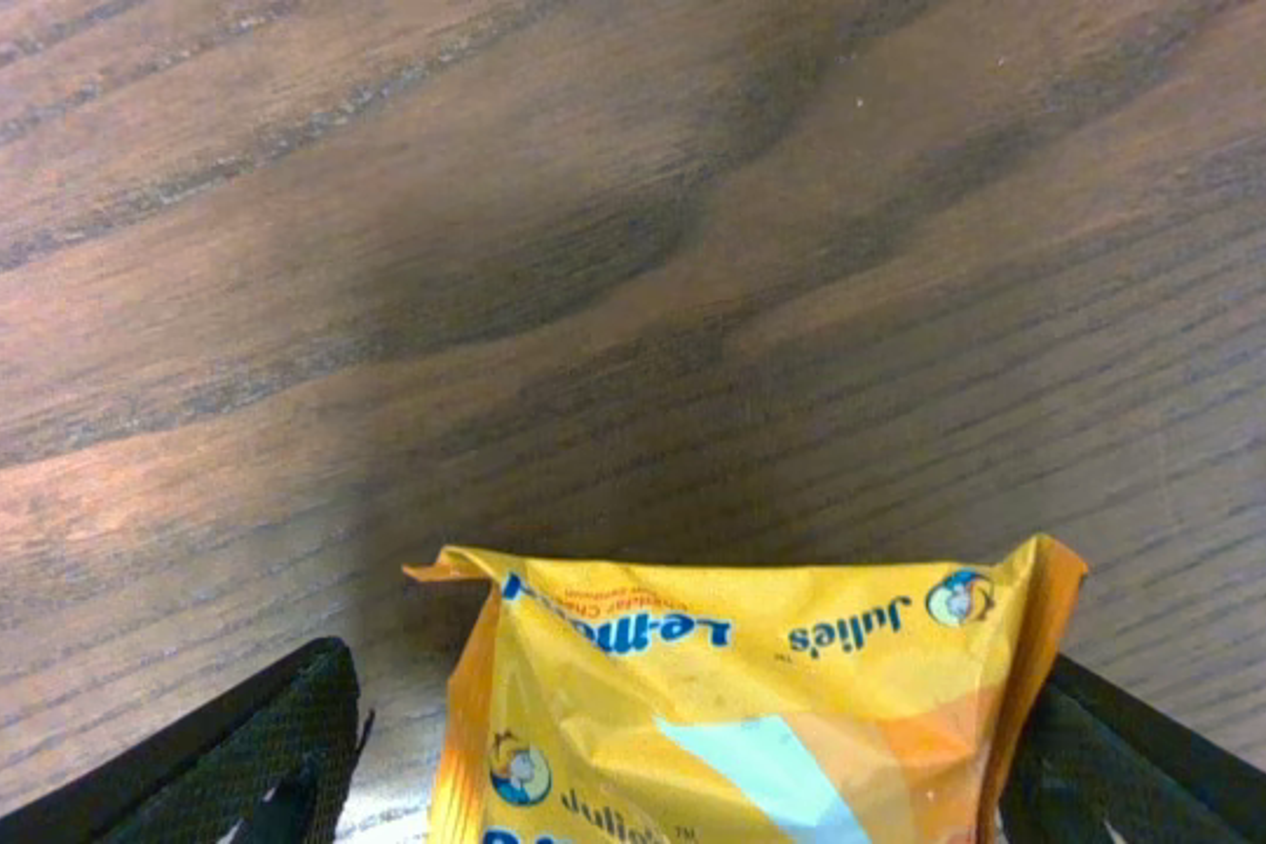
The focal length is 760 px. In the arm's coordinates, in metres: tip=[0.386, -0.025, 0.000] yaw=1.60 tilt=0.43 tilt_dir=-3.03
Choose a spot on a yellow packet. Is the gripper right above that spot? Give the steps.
Yellow packet: at (695, 704)
Going straight down, the gripper lands at: (657, 697)
Gap right in the picture ≈ 0.005 m
Gap up in the picture ≈ 0.005 m
Picture right, in the arm's axes = (cos(yaw), sin(yaw)) = (cos(1.60), sin(1.60)) = (-0.029, 1.000)
Picture up, in the arm's axes = (-sin(yaw), cos(yaw)) = (-1.000, -0.029)
Move = gap right × picture right + gap up × picture up = 0.005 × (-0.029, 1.000) + 0.005 × (-1.000, -0.029) = (-0.005, 0.005) m
Goal = tip + move = (0.386, -0.025) + (-0.005, 0.005) = (0.381, -0.020) m
Length of the move = √((-0.005)² + 0.005²) = 0.007 m
Lined up (within 0.02 m)? 0.007 < 0.02, so yes
